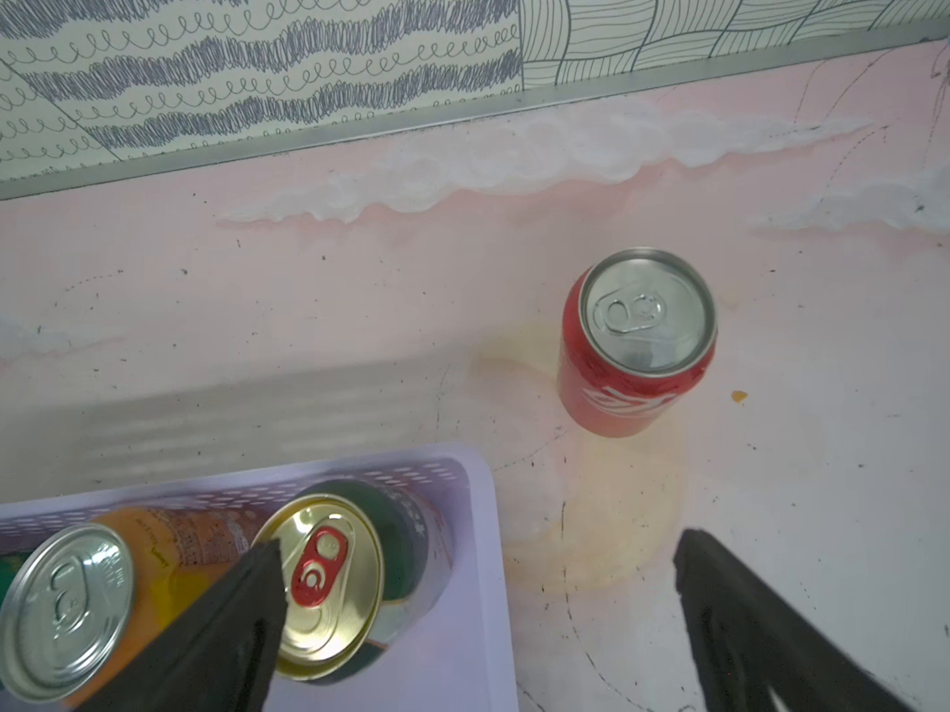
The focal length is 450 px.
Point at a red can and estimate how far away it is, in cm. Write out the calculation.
Position in the image: (640, 316)
Opposite edges: (563, 337), (713, 349)
Apparent span = √((713 - 563)² + (349 - 337)²) = 150 px
True span ≈ 5.9 cm
Depth = focal length · true span / apparent span = 450 · 5.9 / 150 = 17.7 cm
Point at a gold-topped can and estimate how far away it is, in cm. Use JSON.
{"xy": [366, 542], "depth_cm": 16.2}
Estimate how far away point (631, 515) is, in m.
0.257
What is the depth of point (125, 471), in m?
0.309
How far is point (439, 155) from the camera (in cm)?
37.9
